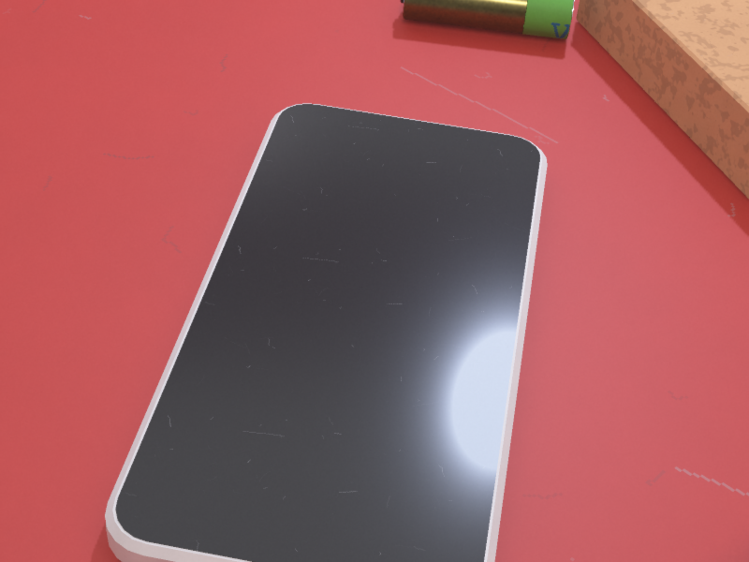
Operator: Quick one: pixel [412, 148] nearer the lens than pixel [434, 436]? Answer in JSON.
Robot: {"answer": false}
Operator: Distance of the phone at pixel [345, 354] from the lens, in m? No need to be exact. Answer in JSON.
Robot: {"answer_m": 0.27}
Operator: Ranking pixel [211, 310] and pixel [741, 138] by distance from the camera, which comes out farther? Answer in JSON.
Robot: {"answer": "pixel [741, 138]"}
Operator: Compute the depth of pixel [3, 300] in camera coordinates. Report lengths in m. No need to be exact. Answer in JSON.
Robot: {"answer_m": 0.29}
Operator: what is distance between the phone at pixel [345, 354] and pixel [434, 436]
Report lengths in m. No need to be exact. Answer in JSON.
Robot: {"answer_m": 0.03}
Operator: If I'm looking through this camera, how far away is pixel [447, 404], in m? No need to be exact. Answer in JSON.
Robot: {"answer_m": 0.26}
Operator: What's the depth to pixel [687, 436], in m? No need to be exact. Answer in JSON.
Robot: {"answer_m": 0.27}
